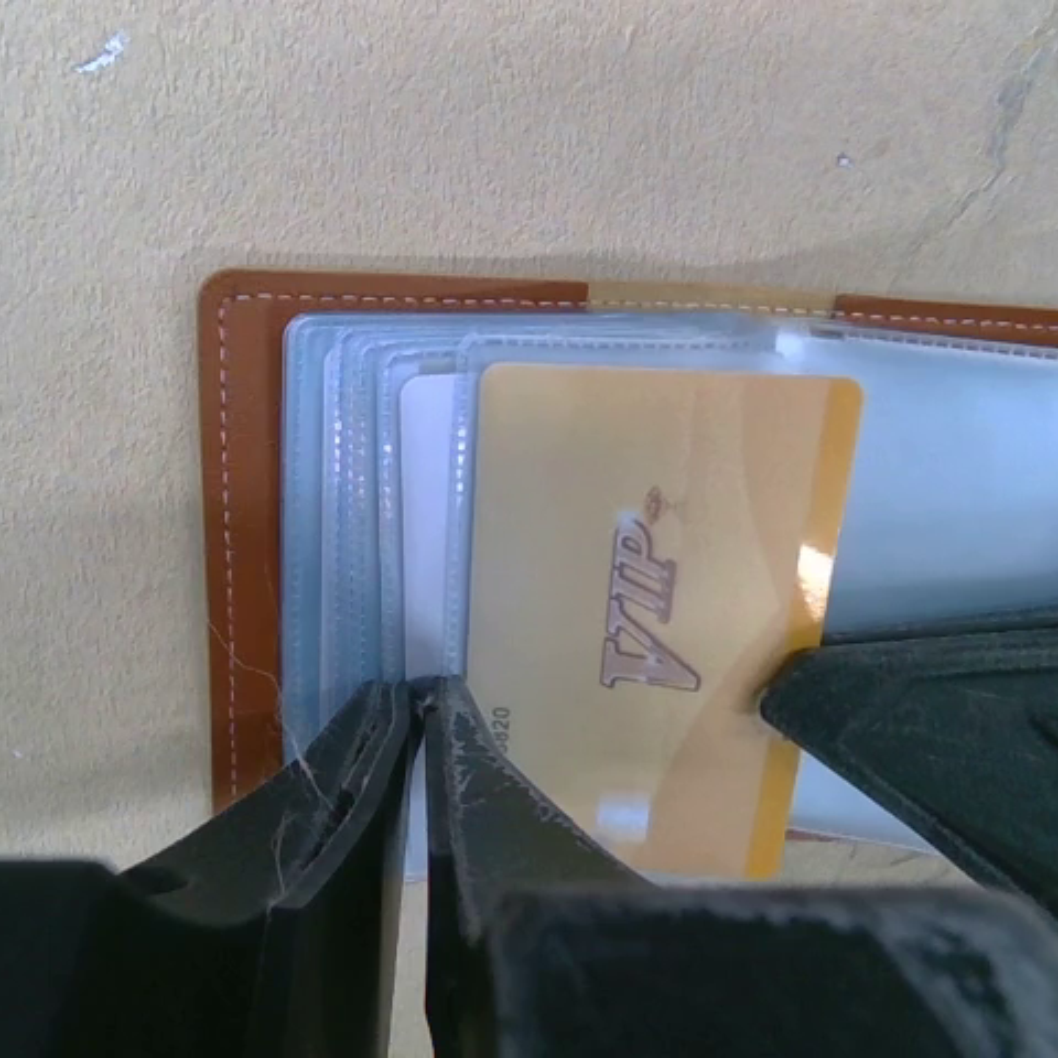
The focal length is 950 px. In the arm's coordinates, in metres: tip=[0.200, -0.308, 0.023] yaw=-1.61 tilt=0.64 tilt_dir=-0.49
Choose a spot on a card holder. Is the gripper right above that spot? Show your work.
Card holder: at (243, 508)
Going straight down, the gripper lands at: (393, 665)
Offset right in the image: about -0.024 m
Offset up in the image: about 0.030 m
Image right, in the arm's axes = (cos(yaw), sin(yaw)) = (cos(-1.61), sin(-1.61)) = (-0.039, -0.999)
Image up, in the arm's axes = (-sin(yaw), cos(yaw)) = (0.999, -0.039)
Move = offset right * image right + offset up * image up = -0.024 * (-0.039, -0.999) + 0.030 * (0.999, -0.039) = (0.031, 0.023) m
Goal = tip + move = (0.200, -0.308) + (0.031, 0.023) = (0.231, -0.285) m
Length of the move = sqrt(0.031^2 + 0.023^2) = 0.039 m
Lined up (within 0.02 m)? 0.039 >= 0.02, so no
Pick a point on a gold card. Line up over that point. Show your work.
Gold card: at (640, 574)
Going straight down, the gripper lands at: (393, 665)
Offset right in the image: about 0.030 m
Offset up in the image: about 0.021 m
Image right, in the arm's axes = (cos(yaw), sin(yaw)) = (cos(-1.61), sin(-1.61)) = (-0.039, -0.999)
Image up, in the arm's axes = (-sin(yaw), cos(yaw)) = (0.999, -0.039)
Move = offset right * image right + offset up * image up = 0.030 * (-0.039, -0.999) + 0.021 * (0.999, -0.039) = (0.020, -0.031) m
Goal = tip + move = (0.200, -0.308) + (0.020, -0.031) = (0.220, -0.339) m
Length of the move = sqrt(0.020^2 + (-0.031)^2) = 0.037 m
Lined up before moving (within 0.02 m)? 0.037 >= 0.02, so no
